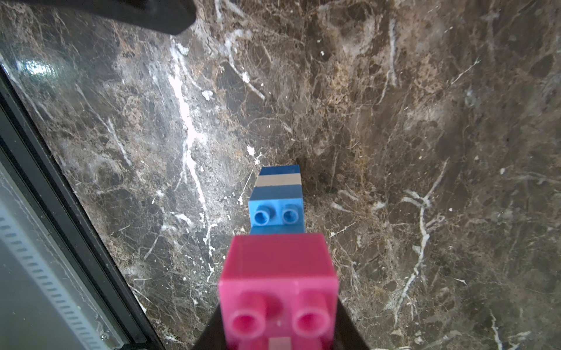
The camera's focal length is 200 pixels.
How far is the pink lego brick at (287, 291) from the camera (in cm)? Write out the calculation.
True size ~ 3.5 cm
Opposite edges: (218, 291), (337, 291)
Size in pixels = 337 - 218 = 119 px
Distance from the camera = focal length * true size / size in pixels = 200 * 3.5 / 119 = 5.9 cm
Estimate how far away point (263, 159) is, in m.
0.204
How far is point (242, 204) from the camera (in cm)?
22.3
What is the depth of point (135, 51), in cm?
17.7
